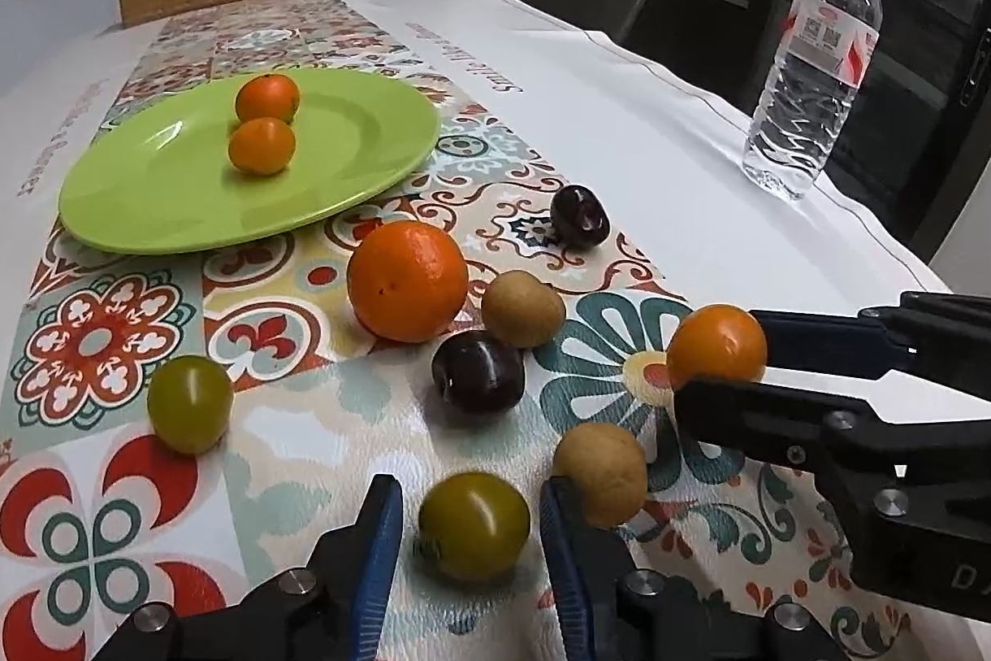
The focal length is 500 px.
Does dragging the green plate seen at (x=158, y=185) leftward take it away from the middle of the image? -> yes
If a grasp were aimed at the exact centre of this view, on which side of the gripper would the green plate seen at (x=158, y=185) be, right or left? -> left
